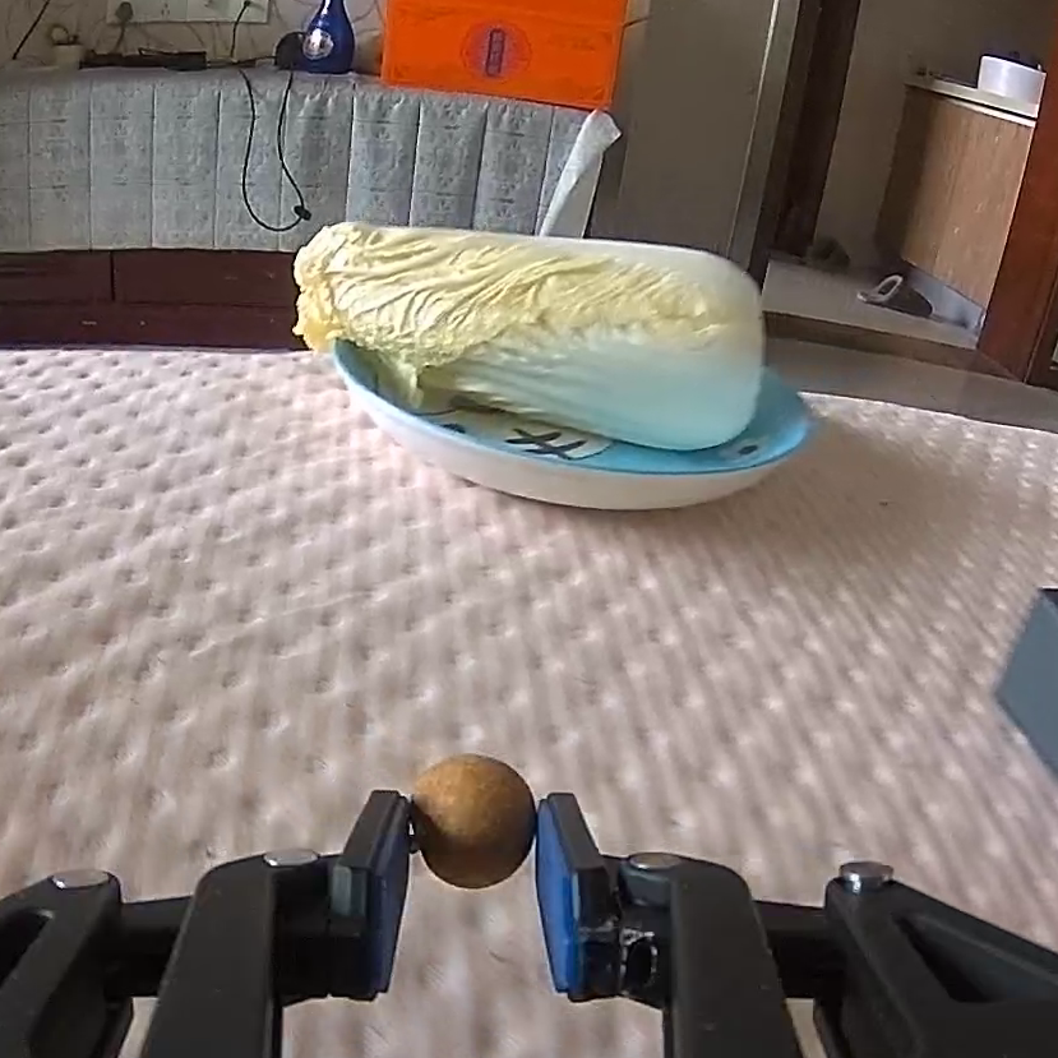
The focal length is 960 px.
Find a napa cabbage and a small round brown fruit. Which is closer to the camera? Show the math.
Napa cabbage: at (541, 331), depth ≈ 35.6 cm
Small round brown fruit: at (474, 837), depth ≈ 14.1 cm
Comparison: 14.1 < 35.6
Answer: small round brown fruit
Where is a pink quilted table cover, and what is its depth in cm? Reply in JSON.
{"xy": [31, 611], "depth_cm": 26.2}
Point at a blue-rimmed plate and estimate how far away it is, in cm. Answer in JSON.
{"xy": [605, 471], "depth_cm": 32.1}
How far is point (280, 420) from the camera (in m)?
0.383
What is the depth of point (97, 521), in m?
0.306
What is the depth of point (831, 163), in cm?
310.5
